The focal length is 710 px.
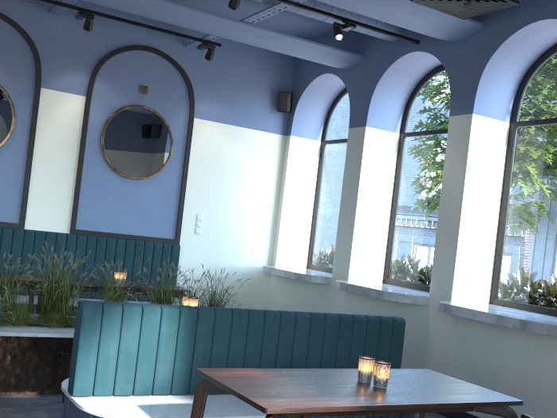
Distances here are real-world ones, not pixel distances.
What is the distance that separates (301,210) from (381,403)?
6251mm

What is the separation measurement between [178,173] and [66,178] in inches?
51.5

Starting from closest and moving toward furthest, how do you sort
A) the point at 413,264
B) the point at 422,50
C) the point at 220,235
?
1. the point at 422,50
2. the point at 413,264
3. the point at 220,235

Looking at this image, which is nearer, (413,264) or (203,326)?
(203,326)

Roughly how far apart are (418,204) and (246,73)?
2845mm

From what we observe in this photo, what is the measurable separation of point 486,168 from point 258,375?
152 inches

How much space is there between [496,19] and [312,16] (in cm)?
173

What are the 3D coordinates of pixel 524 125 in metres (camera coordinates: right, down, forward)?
(2.23, -0.76, 6.39)

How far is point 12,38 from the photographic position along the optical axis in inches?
296

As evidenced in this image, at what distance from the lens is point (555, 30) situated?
19.6 ft

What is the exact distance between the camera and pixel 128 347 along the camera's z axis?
3.83 m

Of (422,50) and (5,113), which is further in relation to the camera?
(5,113)

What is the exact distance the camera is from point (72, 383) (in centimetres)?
372

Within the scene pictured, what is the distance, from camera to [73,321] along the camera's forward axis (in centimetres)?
569

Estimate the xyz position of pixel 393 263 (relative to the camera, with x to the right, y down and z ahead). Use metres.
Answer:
(1.27, 0.60, 7.80)

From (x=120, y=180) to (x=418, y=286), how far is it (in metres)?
3.55

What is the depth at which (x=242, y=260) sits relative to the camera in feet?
29.3

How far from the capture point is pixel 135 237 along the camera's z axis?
8.21 metres

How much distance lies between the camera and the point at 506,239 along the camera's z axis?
6.44 metres

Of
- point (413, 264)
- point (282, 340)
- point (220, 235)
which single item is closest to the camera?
point (282, 340)

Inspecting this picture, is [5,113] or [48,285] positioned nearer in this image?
[48,285]

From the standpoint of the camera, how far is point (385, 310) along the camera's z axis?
23.1 ft

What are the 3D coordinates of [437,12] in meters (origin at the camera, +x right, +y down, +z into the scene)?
(1.36, -1.67, 6.06)
